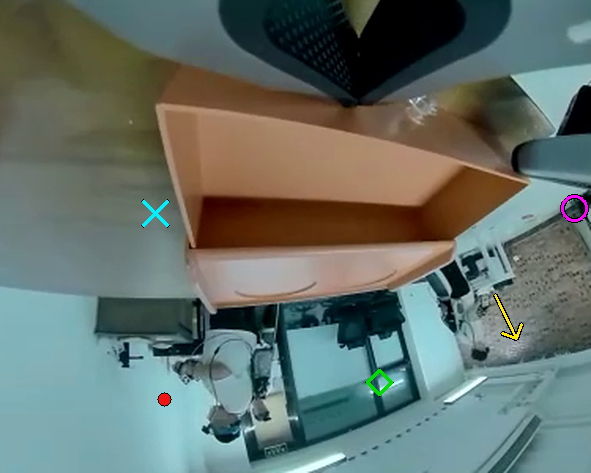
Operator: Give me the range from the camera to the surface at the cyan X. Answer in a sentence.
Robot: The distance from the camera to the surface at the cyan X comes out to 0.24m.
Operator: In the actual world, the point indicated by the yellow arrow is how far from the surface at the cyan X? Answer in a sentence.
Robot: Going straight from the point indicated by the yellow arrow to the surface at the cyan X covers 5.66m.
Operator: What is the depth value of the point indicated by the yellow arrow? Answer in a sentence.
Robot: The point indicated by the yellow arrow has a depth from the camera of 3.23m.
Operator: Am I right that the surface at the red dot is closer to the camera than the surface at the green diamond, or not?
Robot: yep
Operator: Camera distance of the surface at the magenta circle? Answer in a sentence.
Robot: The depth of the surface at the magenta circle is 2.26m.
